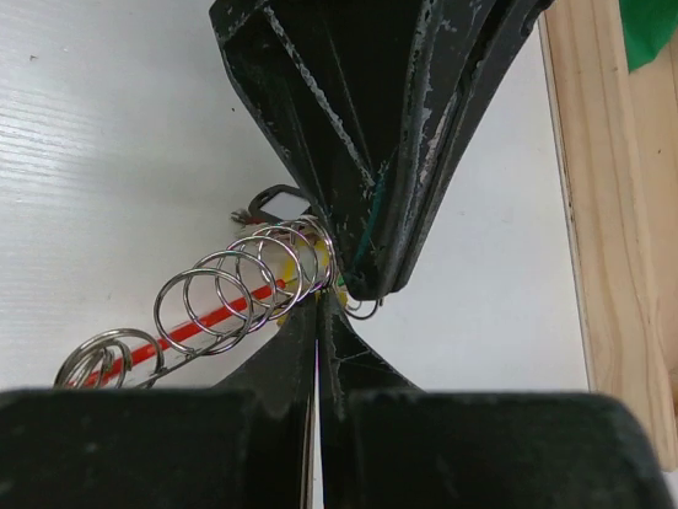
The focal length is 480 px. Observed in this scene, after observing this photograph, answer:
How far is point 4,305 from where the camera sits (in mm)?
175

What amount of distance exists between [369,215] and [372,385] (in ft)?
0.164

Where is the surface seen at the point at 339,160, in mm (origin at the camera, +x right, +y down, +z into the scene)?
(0, -24, 120)

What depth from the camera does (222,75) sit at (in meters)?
0.228

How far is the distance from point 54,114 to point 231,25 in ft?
0.383

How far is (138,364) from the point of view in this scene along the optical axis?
0.200 metres

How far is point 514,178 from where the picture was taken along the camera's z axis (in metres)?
0.349

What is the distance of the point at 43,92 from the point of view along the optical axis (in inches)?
7.29

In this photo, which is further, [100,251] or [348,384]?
[100,251]

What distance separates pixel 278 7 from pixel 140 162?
0.412 ft

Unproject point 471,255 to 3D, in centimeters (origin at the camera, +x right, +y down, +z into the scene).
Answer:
(8.7, 0.0, 31.9)

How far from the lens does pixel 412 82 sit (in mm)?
92

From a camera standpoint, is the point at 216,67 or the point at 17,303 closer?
the point at 17,303

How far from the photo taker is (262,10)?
0.103 m

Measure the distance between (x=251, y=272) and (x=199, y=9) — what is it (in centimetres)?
12.7

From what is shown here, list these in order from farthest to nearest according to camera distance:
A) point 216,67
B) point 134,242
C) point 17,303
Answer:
point 216,67, point 134,242, point 17,303

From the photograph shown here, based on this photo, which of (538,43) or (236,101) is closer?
(236,101)

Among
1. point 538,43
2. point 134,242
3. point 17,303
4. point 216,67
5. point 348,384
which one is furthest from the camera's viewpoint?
point 538,43

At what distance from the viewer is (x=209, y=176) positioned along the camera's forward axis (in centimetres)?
22.2

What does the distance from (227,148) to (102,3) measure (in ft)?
0.261

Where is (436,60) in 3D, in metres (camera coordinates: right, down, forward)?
(0.018, -0.036, 0.089)

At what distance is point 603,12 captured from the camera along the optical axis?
1.112 ft
